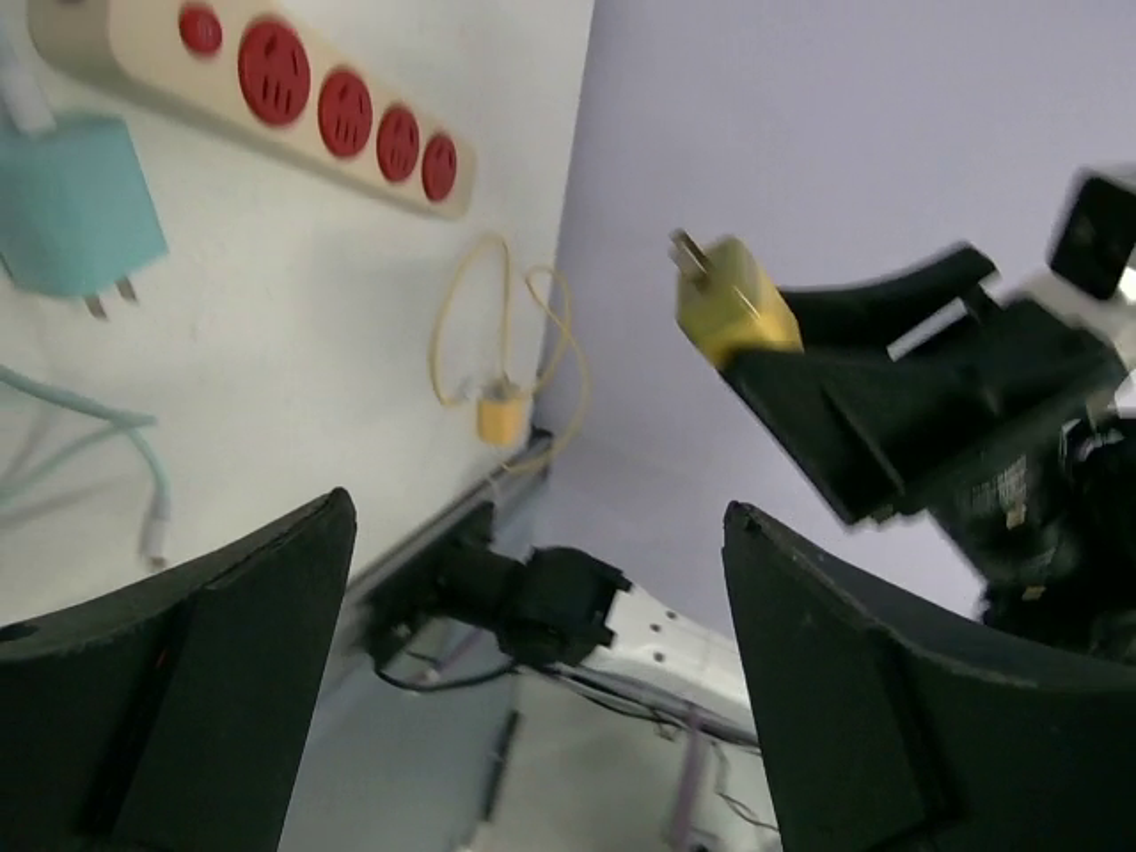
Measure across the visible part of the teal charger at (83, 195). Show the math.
True size: about 5.3 cm
Opposite edges: (83, 116), (83, 299)
Apparent size = 299 - 116 = 183 px
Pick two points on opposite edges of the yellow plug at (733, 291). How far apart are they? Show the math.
True size: about 3.4 cm
Opposite edges: (679, 305), (772, 282)
Apparent size = sqrt((772 - 679)^2 + (305 - 282)^2) = 96 px
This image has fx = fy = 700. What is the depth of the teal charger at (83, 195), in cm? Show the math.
Depth = focal length * true size / apparent size = 700 * 5.3 / 183 = 20.3 cm
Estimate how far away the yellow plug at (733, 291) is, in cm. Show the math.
Depth = focal length * true size / apparent size = 700 * 3.4 / 96 = 24.8 cm
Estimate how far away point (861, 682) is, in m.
0.079
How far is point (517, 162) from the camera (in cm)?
55.3
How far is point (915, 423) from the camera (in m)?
0.242
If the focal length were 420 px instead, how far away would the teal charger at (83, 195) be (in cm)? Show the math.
Depth = focal length * true size / apparent size = 420 * 5.3 / 183 = 12.2 cm
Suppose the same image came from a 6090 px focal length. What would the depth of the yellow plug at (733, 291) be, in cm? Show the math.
Depth = focal length * true size / apparent size = 6090 * 3.4 / 96 = 215.7 cm
